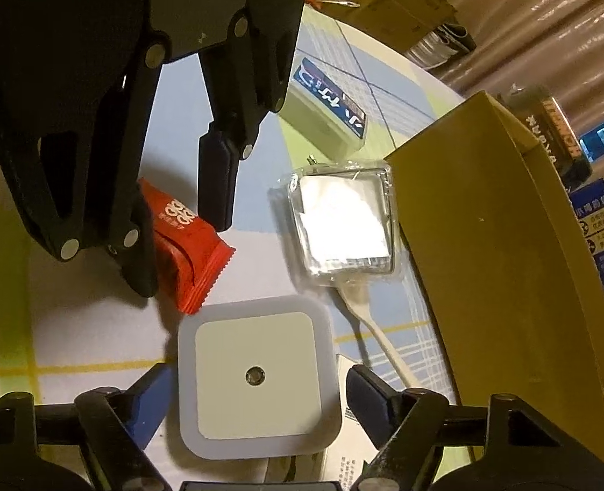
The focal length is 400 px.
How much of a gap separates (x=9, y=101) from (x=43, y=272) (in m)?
0.106

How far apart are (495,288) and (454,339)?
5.8 centimetres

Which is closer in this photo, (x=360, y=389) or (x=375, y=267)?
(x=360, y=389)

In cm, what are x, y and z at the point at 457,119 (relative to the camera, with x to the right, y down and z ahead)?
(13.1, -10.6, 30.7)

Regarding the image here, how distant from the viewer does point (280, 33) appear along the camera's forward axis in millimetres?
145

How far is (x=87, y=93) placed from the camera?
80mm

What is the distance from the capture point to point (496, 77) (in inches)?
58.37

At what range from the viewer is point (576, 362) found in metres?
0.239

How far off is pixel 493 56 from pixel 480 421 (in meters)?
1.780

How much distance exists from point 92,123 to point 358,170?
19.2 cm

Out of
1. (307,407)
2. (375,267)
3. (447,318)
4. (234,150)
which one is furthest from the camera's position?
(447,318)

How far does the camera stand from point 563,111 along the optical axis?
1310 millimetres

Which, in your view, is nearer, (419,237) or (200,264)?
(200,264)

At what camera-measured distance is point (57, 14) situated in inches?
2.41

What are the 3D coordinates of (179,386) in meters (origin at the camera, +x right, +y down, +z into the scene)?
(-0.049, 0.057, 0.150)

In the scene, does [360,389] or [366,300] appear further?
[366,300]

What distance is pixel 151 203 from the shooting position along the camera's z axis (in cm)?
16.5

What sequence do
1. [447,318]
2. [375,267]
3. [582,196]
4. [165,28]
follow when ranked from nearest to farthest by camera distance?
1. [165,28]
2. [375,267]
3. [447,318]
4. [582,196]

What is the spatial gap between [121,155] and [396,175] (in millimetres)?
290

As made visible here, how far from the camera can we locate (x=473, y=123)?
0.973ft

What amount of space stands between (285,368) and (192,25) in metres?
0.125

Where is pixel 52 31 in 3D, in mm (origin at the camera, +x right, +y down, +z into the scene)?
(-49, -46, 62)

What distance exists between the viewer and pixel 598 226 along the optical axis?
46.1 cm
